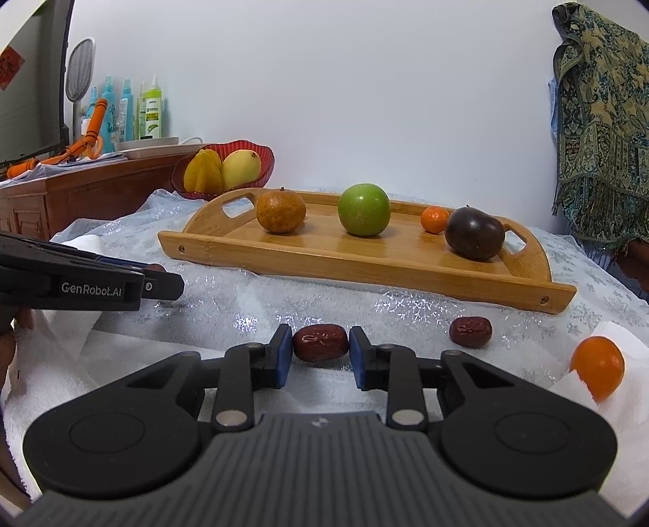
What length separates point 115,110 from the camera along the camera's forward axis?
586 millimetres

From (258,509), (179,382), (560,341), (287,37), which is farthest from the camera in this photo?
(287,37)

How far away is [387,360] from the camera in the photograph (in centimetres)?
10.1

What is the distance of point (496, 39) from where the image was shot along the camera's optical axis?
0.506 metres

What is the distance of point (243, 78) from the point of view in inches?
27.77

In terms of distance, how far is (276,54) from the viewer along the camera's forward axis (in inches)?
26.04

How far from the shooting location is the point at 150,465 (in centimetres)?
3.8

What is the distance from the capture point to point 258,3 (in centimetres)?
60.8

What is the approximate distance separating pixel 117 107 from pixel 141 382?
2.726 feet

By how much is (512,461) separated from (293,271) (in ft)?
0.693

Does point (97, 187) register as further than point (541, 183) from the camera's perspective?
No

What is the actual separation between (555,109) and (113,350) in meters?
0.901

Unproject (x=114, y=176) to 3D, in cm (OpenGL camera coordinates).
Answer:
(-37.7, 14.9, -43.8)

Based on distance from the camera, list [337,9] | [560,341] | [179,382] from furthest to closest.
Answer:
[337,9]
[560,341]
[179,382]

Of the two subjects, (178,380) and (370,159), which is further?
(370,159)

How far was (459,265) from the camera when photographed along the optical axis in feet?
0.867

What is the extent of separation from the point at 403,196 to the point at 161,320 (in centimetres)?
65.1

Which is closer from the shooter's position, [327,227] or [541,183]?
[327,227]

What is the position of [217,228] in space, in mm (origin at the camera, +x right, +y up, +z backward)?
(-113, 33, -311)

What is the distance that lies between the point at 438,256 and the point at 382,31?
24.93 inches

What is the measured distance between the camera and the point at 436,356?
6.51 inches

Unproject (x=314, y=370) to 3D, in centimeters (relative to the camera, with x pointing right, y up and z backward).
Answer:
(-0.4, -5.4, -14.0)

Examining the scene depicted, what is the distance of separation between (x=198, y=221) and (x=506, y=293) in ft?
0.948
